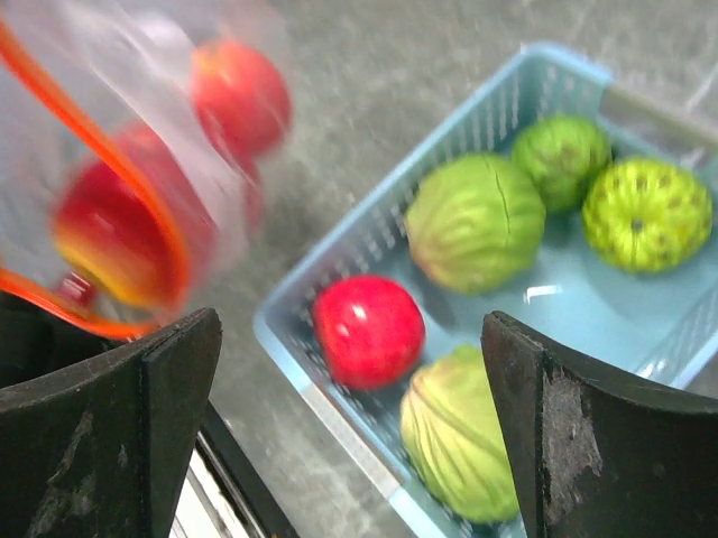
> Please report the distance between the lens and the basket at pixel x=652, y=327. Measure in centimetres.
30.8
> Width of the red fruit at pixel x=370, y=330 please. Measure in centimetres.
6.7
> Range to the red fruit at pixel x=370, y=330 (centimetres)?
28.0
